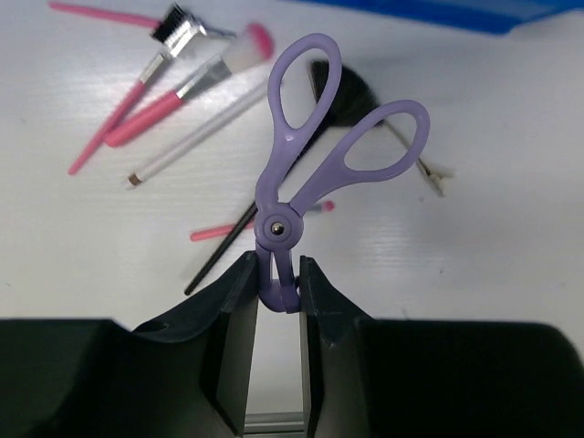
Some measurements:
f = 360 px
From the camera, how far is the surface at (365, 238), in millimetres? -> Roughly 264 mm.
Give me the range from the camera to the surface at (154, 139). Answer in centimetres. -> Around 23.7 cm.
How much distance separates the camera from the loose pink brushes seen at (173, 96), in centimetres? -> That's 22.3 cm.
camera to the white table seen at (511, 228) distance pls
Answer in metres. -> I'd say 0.262 m.
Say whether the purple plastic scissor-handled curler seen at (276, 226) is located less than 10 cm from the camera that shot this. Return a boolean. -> false
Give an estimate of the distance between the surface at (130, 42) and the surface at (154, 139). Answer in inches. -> approx 2.3 in
